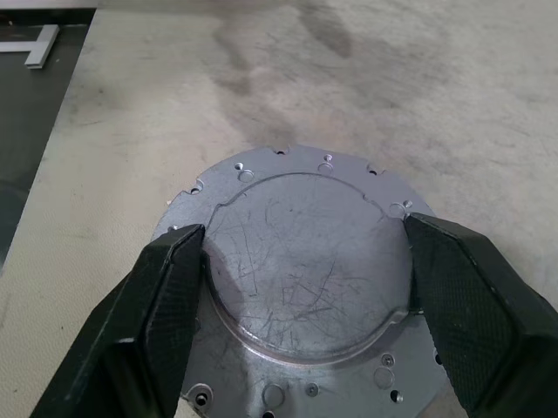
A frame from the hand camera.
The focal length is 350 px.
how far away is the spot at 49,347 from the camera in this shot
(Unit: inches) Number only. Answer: 4.5
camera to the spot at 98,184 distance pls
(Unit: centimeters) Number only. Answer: 15.0
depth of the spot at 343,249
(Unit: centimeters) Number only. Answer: 9.8
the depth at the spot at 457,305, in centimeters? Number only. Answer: 7.3
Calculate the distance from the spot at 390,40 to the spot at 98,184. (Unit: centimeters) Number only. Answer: 18.2
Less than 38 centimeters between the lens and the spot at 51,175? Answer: yes
